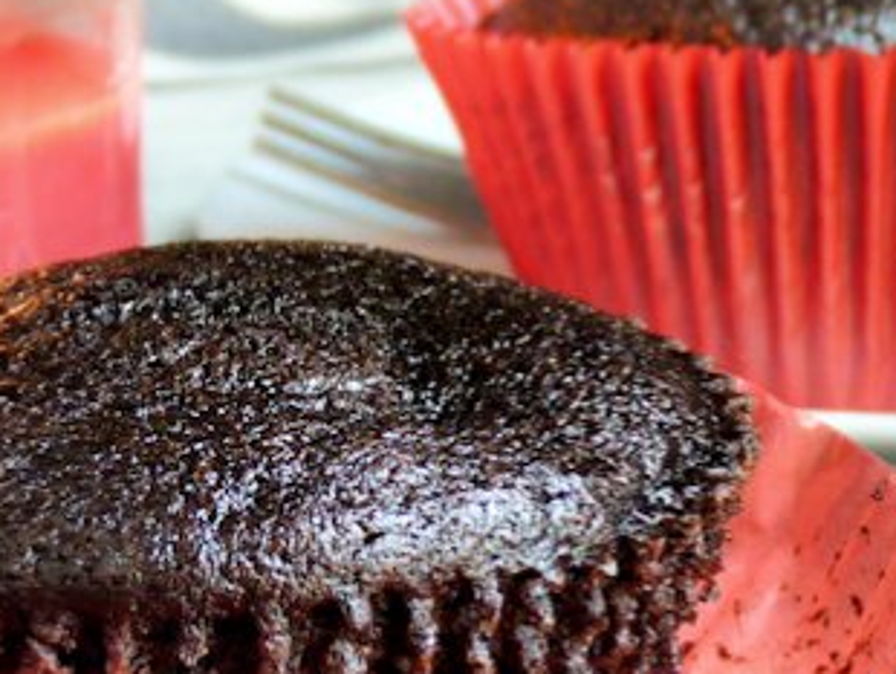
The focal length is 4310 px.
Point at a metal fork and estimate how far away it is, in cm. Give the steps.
Location: (368, 160)
Opposite edges: (261, 114), (484, 209)
Span in the image = √((484 - 261)² + (209 - 114)²) = 242 px
Actual span ≈ 2.4 cm
Depth = focal length × actual span / span in the image = 4310 × 2.4 / 242 = 42.7 cm
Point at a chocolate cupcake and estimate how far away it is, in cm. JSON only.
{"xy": [261, 530], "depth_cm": 28.1}
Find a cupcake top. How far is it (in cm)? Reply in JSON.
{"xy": [232, 426], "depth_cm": 28.9}
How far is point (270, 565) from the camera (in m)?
0.28
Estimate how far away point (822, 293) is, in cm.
39.1
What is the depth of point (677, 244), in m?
0.39
